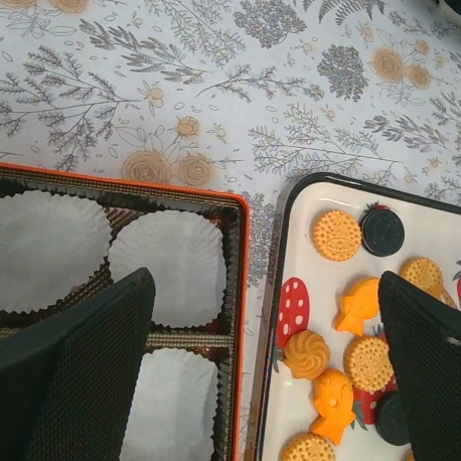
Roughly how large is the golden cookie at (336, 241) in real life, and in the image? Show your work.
Physical size ≈ 4.7 cm
Opposite edges: (336, 210), (336, 261)
Size in pixels = 261 - 210 = 51 px
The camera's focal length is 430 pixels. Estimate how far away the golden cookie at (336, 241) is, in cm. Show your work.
Distance = focal length * physical size / size in pixels = 430 * 4.7 / 51 = 39.6 cm
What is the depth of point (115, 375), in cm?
11.1
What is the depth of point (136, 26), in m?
0.375
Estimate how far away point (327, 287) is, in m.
0.398
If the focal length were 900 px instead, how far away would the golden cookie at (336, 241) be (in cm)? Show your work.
Distance = focal length * physical size / size in pixels = 900 * 4.7 / 51 = 82.9 cm
